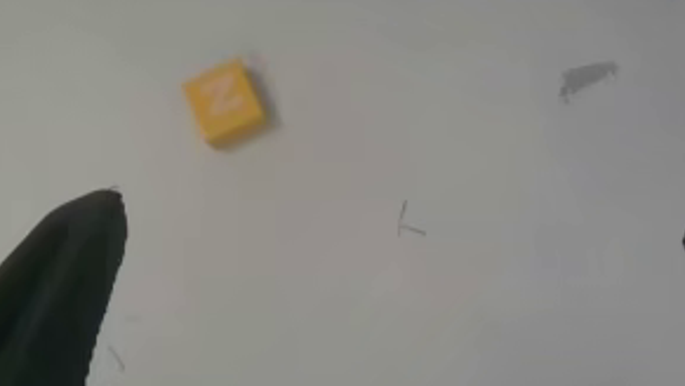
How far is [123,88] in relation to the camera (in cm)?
36.8

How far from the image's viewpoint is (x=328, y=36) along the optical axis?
0.368 meters

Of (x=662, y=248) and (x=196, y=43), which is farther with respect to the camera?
(x=196, y=43)

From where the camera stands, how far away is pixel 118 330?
347 mm

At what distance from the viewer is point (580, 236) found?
345 millimetres

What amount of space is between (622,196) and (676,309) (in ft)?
0.184

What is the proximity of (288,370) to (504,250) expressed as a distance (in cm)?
11.2

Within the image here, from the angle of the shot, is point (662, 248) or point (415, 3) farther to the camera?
point (415, 3)

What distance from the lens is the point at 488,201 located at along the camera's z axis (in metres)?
0.350

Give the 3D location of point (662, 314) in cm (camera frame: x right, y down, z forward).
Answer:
(14.3, 5.4, 33.7)

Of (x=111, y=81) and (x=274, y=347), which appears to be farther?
(x=111, y=81)

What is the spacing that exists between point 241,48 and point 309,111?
45mm

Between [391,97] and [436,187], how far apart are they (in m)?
0.047

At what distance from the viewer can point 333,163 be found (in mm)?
357

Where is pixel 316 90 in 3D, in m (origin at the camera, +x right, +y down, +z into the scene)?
(-0.012, -0.047, 0.364)

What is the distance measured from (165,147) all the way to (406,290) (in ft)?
0.428

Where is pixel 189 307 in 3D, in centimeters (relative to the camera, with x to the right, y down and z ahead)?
(-7.0, 5.3, 34.7)

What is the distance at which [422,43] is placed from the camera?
0.365m

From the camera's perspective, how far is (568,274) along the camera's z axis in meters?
0.343

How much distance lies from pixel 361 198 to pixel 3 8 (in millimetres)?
198

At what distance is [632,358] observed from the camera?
0.334 m
